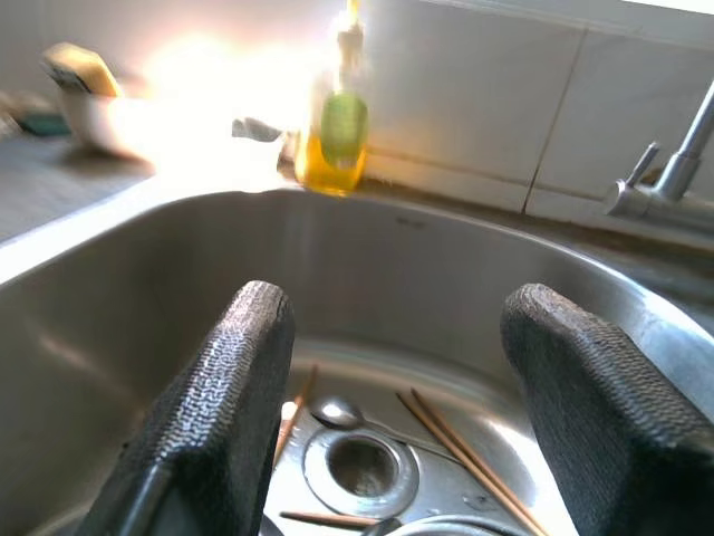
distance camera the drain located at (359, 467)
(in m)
about 0.423 m
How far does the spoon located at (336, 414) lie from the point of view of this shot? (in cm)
about 46.1 cm
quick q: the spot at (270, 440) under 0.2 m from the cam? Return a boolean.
true
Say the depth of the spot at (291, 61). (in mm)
about 474 mm
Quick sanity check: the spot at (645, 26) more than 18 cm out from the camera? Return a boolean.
true
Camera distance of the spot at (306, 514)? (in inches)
about 14.6 in
